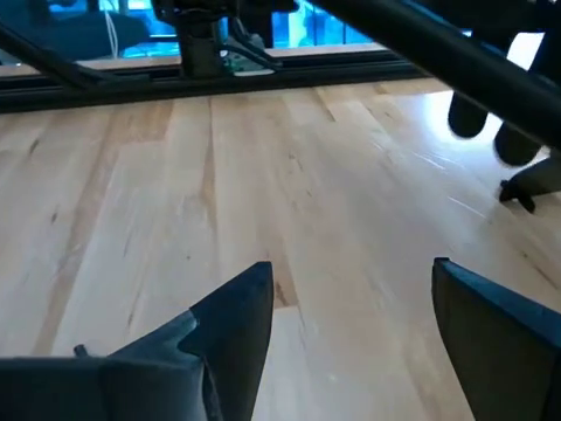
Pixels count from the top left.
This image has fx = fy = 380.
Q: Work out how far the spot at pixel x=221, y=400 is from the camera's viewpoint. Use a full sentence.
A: The spot at pixel x=221, y=400 has a depth from the camera of 6.8 cm.
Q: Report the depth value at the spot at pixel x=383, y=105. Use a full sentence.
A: The picture puts the spot at pixel x=383, y=105 at a depth of 43.8 cm.
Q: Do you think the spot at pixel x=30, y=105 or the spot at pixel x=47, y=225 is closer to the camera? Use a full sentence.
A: Of the spot at pixel x=30, y=105 and the spot at pixel x=47, y=225, the lower depth value goes to the spot at pixel x=47, y=225.
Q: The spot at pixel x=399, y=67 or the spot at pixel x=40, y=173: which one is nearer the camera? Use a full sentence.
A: Of the spot at pixel x=399, y=67 and the spot at pixel x=40, y=173, the one in front from the camera's view is the spot at pixel x=40, y=173.
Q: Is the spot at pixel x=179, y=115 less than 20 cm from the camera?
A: No
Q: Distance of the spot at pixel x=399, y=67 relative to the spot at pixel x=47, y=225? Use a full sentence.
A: Between the spot at pixel x=47, y=225 and the spot at pixel x=399, y=67, the distance is 43.5 cm.
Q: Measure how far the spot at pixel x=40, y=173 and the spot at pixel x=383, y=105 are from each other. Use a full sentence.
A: Between the spot at pixel x=40, y=173 and the spot at pixel x=383, y=105, the distance is 35.3 cm.
